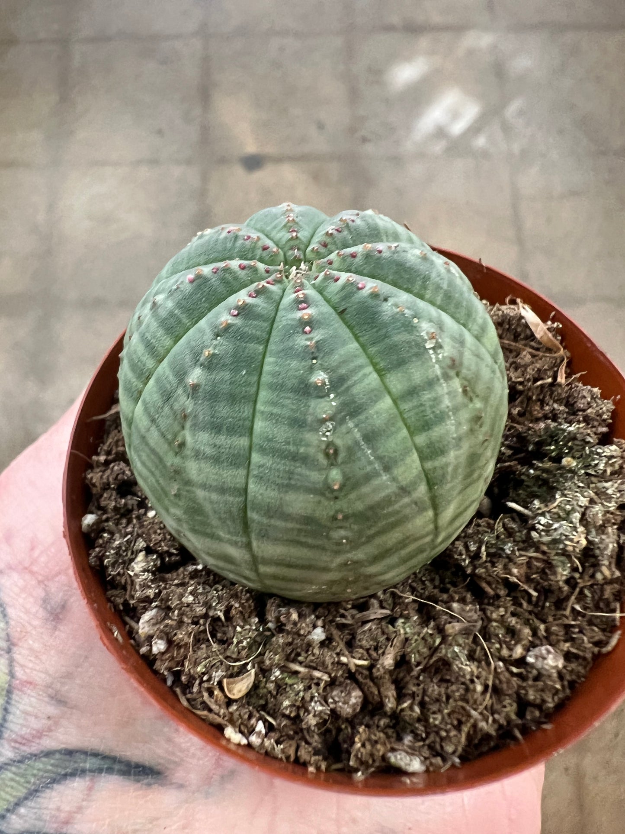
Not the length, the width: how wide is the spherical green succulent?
54 mm.

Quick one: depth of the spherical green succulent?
118 mm.

